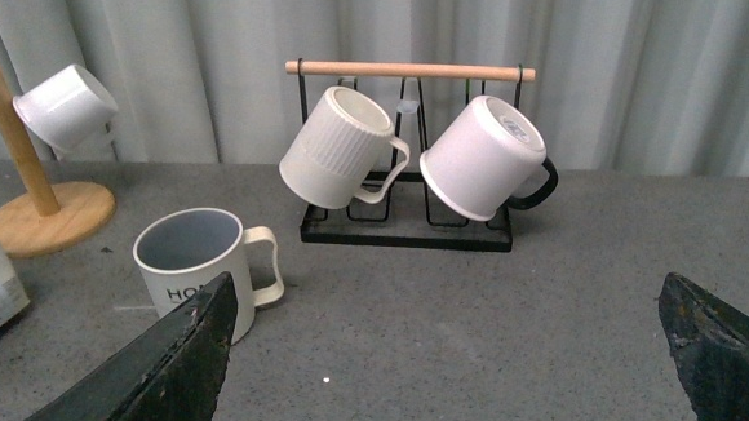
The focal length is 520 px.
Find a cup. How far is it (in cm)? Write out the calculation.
Pixel: (190, 247)
Edges: (134, 243), (280, 295)
Size in pixels = sqrt((280 - 134)**2 + (295 - 243)**2) = 155 px
True size ~ 13.3 cm
Distance from the camera = focal length * true size / size in pixels = 520 * 13.3 / 155 = 44.6 cm
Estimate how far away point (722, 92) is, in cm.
64.6
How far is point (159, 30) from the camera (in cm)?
60.0
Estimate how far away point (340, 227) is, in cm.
57.3
